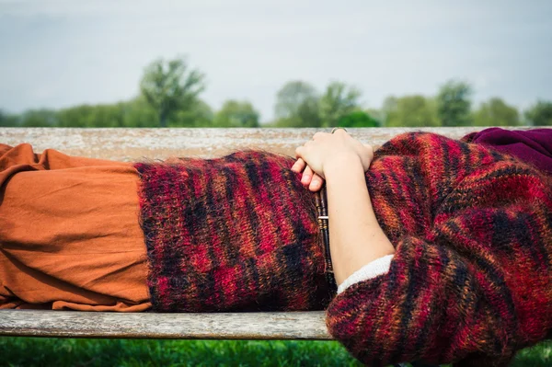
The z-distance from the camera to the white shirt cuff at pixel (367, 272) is 1.122 m.
